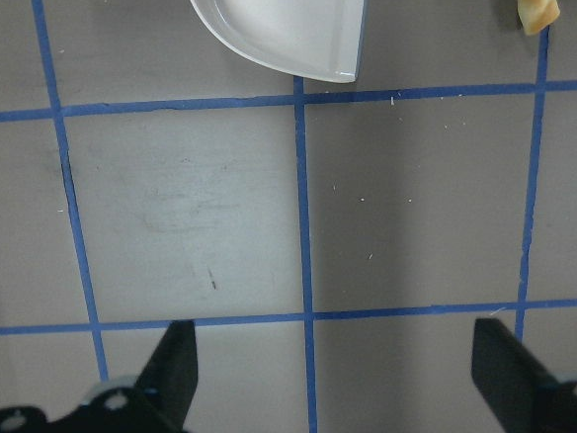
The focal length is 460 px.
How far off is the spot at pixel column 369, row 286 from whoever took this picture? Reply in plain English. Maybe 51.2cm.
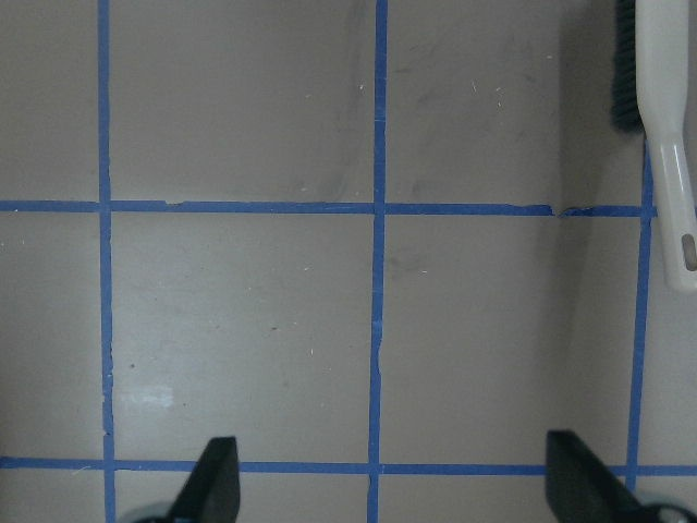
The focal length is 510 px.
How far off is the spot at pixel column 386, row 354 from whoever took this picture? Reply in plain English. Maybe 45.8cm.
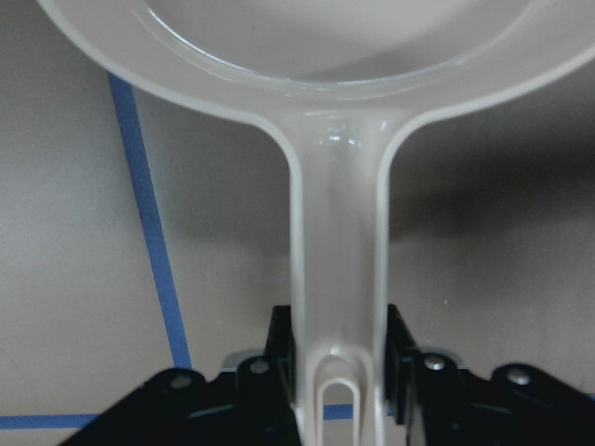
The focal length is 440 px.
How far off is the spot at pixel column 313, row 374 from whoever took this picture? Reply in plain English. Maybe 15.0cm.
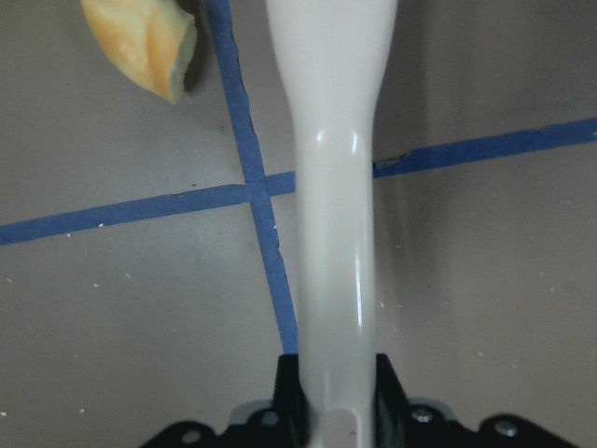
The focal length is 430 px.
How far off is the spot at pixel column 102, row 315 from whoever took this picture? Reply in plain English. Maybe 22.8cm.
